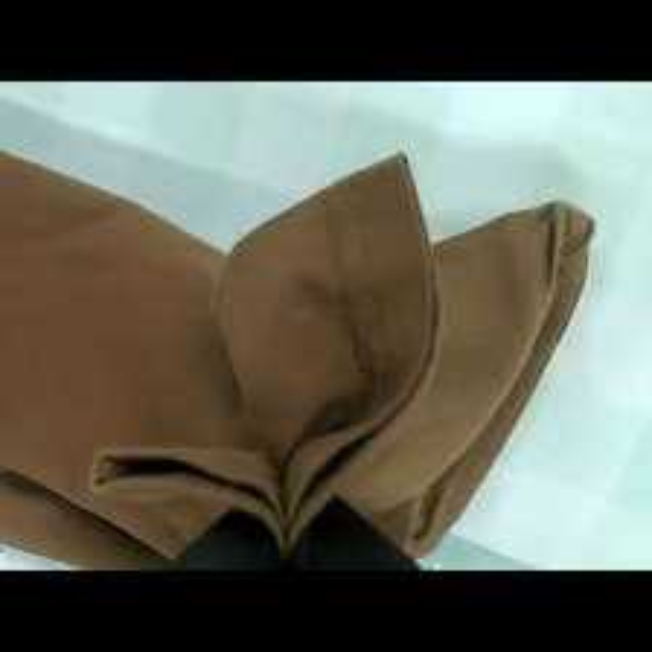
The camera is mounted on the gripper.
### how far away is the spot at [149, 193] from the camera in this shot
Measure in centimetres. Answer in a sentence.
From where the picture was taken, the spot at [149, 193] is about 29.5 cm away.

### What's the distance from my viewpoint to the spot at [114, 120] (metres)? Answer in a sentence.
In camera coordinates, the spot at [114, 120] has a depth of 0.291 m.

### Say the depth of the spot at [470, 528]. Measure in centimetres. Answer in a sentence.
The z-distance from the camera to the spot at [470, 528] is 29.5 cm.

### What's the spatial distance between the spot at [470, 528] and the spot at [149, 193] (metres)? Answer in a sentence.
The distance separating the spot at [470, 528] and the spot at [149, 193] is roughly 0.205 m.

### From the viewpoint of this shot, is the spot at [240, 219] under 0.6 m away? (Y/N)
Y

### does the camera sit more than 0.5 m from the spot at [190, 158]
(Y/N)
N

